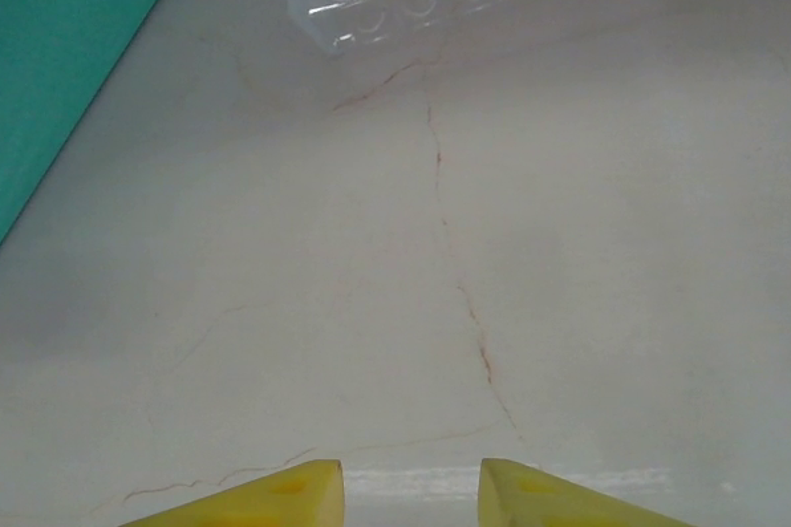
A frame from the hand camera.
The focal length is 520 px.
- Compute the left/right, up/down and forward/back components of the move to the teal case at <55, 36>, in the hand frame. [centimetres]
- left 13.7 cm; up 7.4 cm; forward 15.2 cm
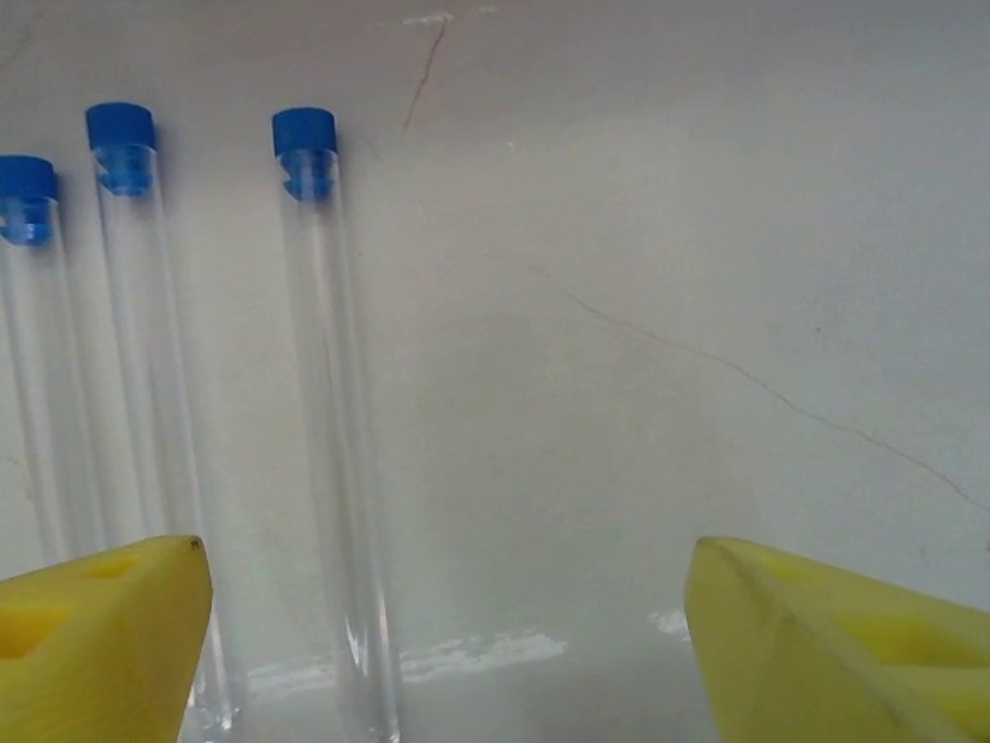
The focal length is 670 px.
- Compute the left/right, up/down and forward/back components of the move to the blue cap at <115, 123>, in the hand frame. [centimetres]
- left 8.2 cm; up 4.5 cm; forward 9.8 cm
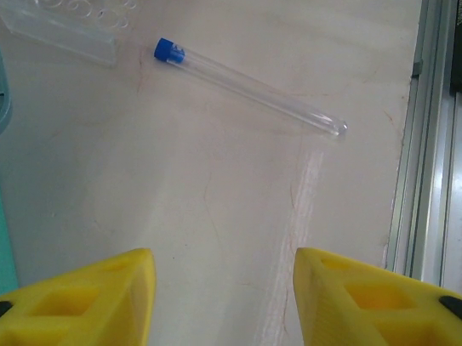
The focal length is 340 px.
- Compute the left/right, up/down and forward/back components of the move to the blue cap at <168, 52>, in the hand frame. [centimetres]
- left 4.0 cm; up 2.4 cm; forward 18.1 cm
